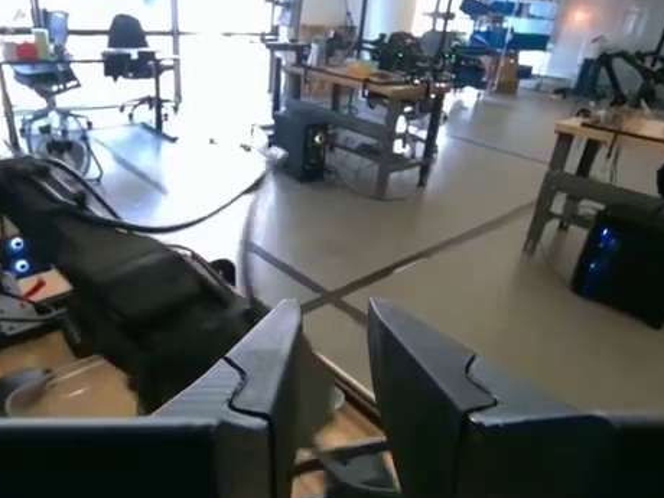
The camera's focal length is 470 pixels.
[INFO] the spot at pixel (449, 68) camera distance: 12.1 feet
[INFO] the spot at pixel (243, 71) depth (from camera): 16.0 feet
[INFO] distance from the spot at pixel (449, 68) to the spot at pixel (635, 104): 4.4 feet
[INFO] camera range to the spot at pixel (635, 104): 9.2 feet
